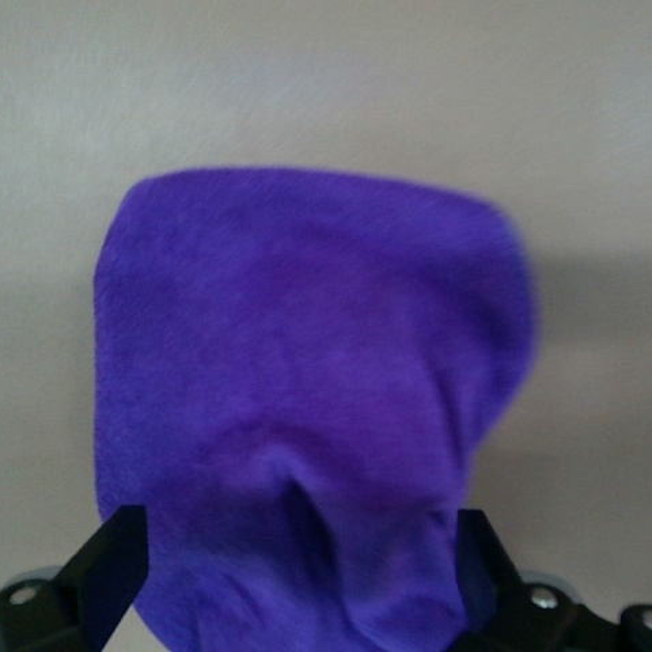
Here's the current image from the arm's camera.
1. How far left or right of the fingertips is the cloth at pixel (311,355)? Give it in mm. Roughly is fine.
right: 1 millimetre
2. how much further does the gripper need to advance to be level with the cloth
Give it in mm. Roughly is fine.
16 millimetres
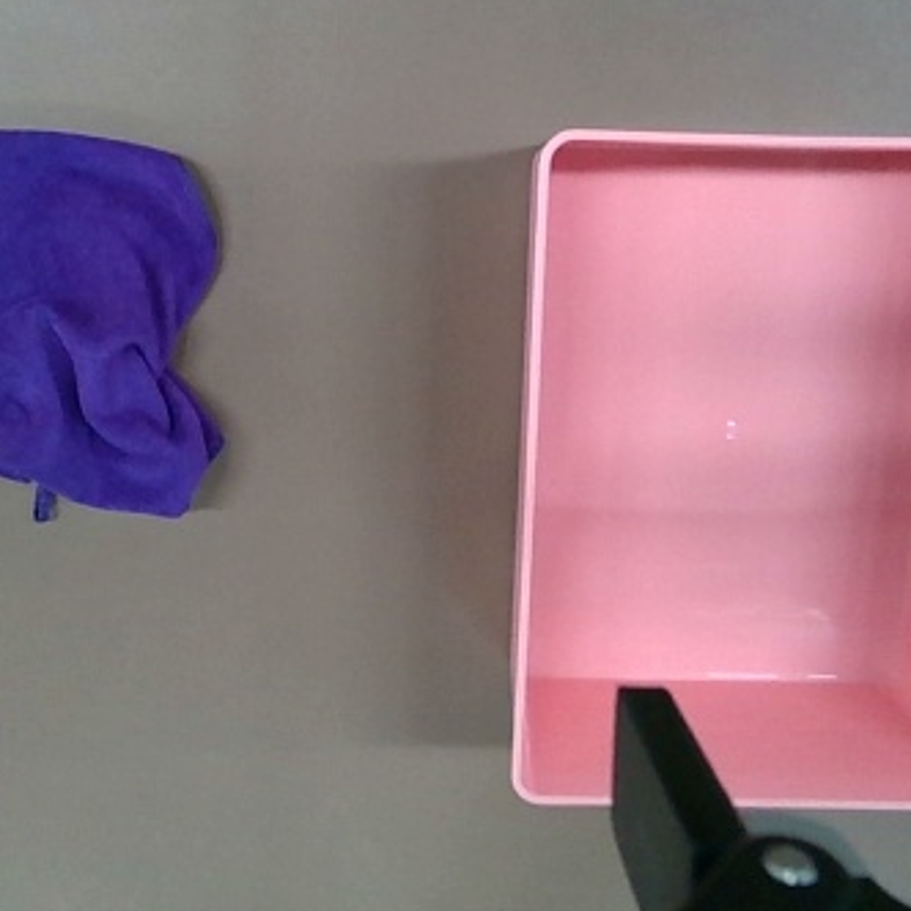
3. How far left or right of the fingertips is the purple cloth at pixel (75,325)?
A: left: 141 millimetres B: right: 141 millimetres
A
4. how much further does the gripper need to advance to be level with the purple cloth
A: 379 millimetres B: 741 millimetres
A
